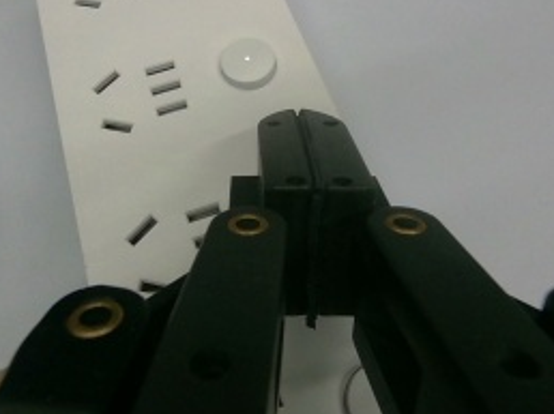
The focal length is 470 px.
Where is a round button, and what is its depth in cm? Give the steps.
Pixel: (250, 61)
Endpoints: (220, 63), (278, 63)
Span in the image = 278 - 220 = 58 px
Real span: about 1.6 cm
Distance = focal length * real span / span in the image = 470 * 1.6 / 58 = 13.0 cm
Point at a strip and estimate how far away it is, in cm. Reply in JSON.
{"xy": [132, 37], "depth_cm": 13.3}
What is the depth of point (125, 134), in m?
0.12
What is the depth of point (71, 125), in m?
0.12
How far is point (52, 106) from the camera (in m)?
0.16
